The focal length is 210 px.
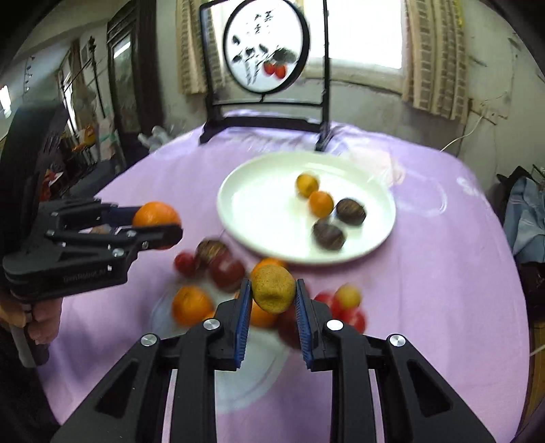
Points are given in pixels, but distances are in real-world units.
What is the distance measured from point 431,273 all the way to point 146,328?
1.143 ft

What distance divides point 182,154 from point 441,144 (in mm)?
1173

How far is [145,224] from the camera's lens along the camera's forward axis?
0.145m

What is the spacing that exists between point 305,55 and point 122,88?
162.6 cm

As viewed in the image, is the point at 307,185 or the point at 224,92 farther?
the point at 224,92

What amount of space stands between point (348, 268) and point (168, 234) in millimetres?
194

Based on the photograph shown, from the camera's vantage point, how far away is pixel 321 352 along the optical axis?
0.065m

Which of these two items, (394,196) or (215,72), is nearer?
(394,196)

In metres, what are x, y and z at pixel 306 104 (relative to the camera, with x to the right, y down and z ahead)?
(0.079, -0.306, 0.435)

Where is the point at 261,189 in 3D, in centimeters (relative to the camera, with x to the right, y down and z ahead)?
(-2.0, -7.0, 34.1)

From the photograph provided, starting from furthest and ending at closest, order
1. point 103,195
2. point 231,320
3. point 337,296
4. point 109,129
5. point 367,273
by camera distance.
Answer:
point 109,129 > point 103,195 > point 367,273 > point 337,296 > point 231,320

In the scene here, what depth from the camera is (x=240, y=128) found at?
1.974ft

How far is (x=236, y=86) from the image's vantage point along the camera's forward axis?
3.376ft

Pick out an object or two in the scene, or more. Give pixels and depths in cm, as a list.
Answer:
- small yellow-brown fruit (273, 289): 11.2 cm

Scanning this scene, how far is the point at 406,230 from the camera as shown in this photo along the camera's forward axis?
10.32 inches

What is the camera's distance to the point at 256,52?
38.1 cm

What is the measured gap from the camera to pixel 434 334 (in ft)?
0.507

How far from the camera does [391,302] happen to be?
0.194 m
